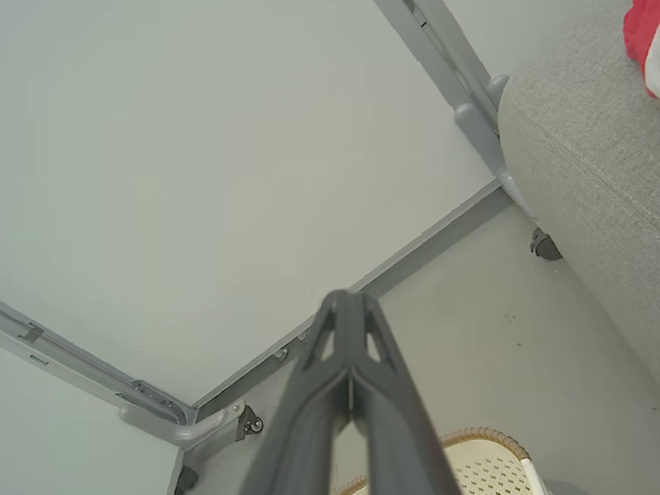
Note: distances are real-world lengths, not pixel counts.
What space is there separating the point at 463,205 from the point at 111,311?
0.789 m

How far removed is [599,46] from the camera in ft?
1.197

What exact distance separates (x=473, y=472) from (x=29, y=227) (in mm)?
893

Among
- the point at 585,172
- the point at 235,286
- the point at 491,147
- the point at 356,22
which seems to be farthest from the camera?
the point at 235,286

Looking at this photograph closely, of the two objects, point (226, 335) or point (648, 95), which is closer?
point (648, 95)

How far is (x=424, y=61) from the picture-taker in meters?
0.733

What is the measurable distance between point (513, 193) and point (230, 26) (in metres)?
0.542

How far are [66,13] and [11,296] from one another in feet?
2.001

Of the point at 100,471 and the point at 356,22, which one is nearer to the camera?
the point at 356,22

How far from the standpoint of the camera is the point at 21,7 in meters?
0.671

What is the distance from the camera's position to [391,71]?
739 mm

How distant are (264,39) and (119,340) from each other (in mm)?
738

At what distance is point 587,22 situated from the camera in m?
0.401

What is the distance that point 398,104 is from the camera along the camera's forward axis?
2.515 ft

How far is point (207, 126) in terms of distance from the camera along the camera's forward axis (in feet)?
2.548

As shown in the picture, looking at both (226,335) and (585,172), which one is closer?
(585,172)

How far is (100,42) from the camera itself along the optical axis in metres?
0.702

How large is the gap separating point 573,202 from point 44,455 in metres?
0.957

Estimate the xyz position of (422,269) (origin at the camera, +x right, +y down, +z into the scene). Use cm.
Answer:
(19.9, 4.8, 94.9)

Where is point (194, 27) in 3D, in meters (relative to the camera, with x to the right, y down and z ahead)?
(-0.211, -0.342, 0.698)

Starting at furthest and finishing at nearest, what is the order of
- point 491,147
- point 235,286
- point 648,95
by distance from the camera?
point 235,286 > point 491,147 > point 648,95

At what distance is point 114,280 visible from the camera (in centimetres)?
93.2

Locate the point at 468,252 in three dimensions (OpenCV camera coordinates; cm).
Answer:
(27.5, 1.2, 87.6)
